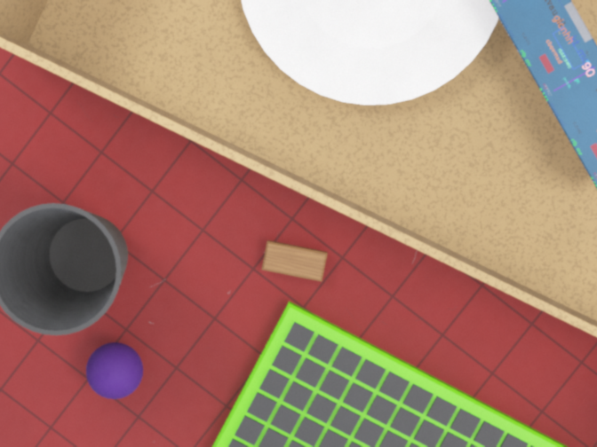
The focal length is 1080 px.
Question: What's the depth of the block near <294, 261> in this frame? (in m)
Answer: 0.763

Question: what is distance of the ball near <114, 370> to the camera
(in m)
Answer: 0.743

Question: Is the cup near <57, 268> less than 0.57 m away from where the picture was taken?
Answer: No.

